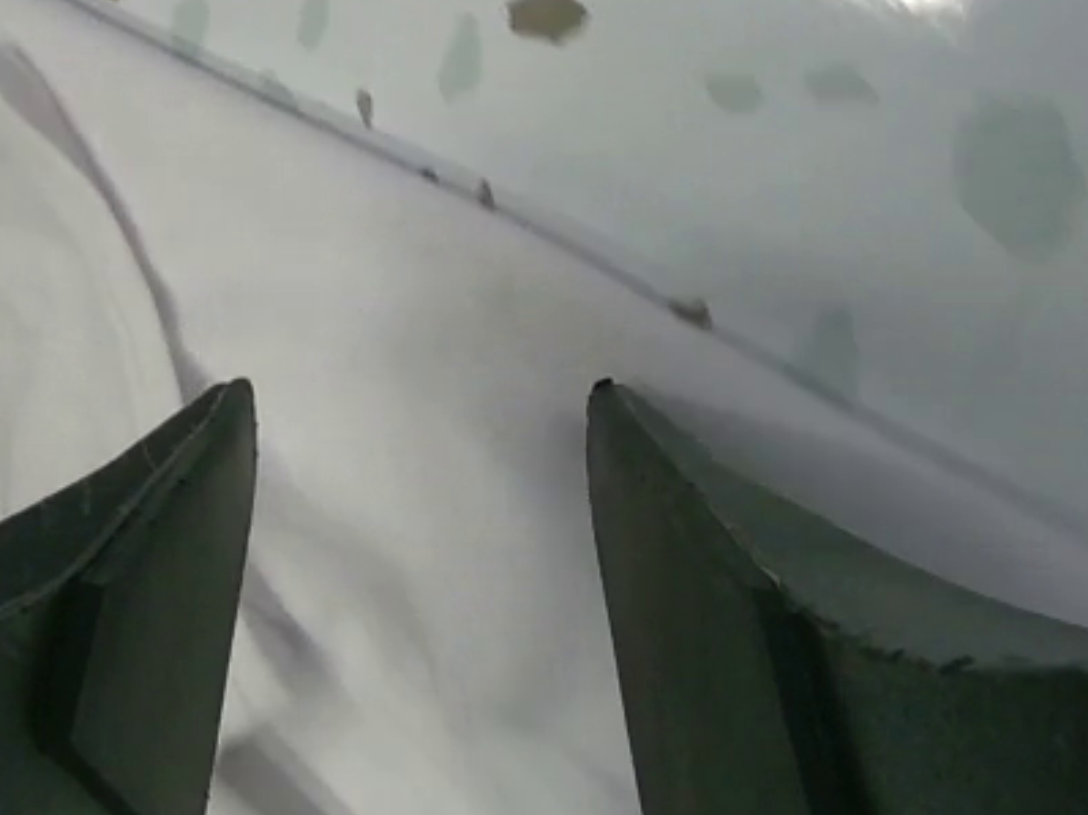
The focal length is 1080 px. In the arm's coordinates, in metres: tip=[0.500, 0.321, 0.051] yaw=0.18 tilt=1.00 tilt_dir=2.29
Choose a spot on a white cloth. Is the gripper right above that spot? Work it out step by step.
White cloth: pixel (426, 761)
Spot straight below the gripper: (535, 383)
Error right in the image ≈ -0.026 m
Error up in the image ≈ -0.074 m
Image right, in the arm's axes = (cos(yaw), sin(yaw)) = (cos(0.18), sin(0.18)) = (0.984, 0.179)
Image up, in the arm's axes = (-sin(yaw), cos(yaw)) = (-0.179, 0.984)
Move = error right × image right + error up × image up = -0.026 × (0.984, 0.179) + (-0.074) × (-0.179, 0.984) = (-0.012, -0.077) m
Goal = tip + move = (0.500, 0.321) + (-0.012, -0.077) = (0.488, 0.244) m
Length of the move = √((-0.012)² + (-0.077)²) = 0.078 m
Lined up (within 0.02 m)? 0.078 ≥ 0.02, so no
